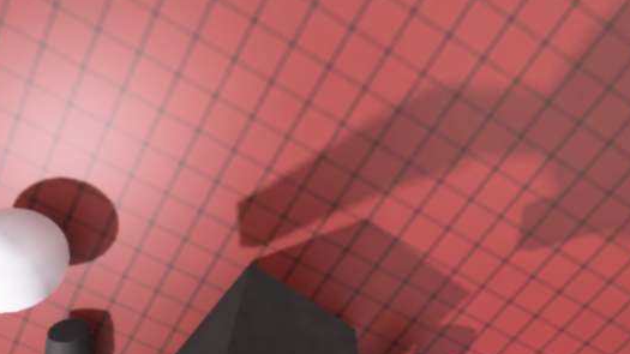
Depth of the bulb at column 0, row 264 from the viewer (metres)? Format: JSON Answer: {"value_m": 0.120}
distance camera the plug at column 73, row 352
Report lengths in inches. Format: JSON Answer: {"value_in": 5.9}
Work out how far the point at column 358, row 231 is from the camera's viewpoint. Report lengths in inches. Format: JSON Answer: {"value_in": 5.8}
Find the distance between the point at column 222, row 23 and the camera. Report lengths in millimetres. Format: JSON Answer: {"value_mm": 124}
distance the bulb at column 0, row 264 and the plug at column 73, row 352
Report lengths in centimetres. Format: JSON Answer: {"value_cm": 4.6}
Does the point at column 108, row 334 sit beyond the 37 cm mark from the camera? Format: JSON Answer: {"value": false}
